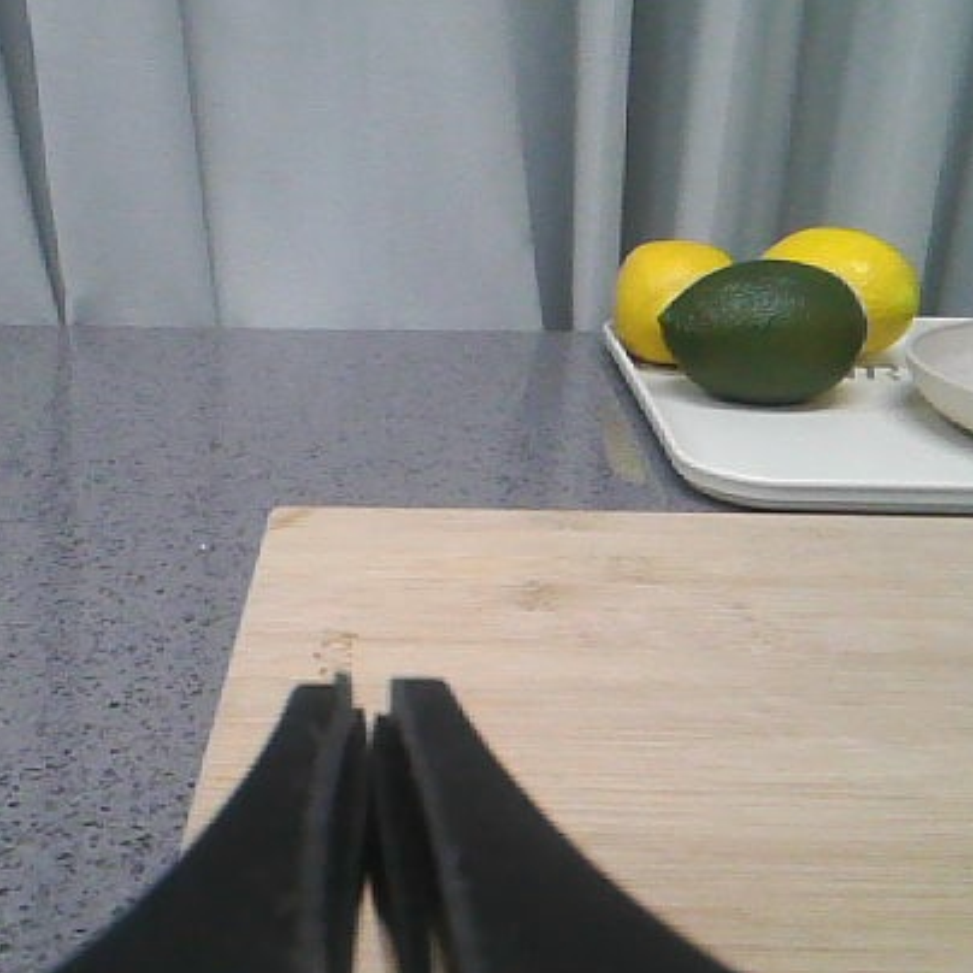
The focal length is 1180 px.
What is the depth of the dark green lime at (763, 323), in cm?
52.4
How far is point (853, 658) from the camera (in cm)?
29.8
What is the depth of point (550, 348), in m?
0.65
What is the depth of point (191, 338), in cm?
67.1
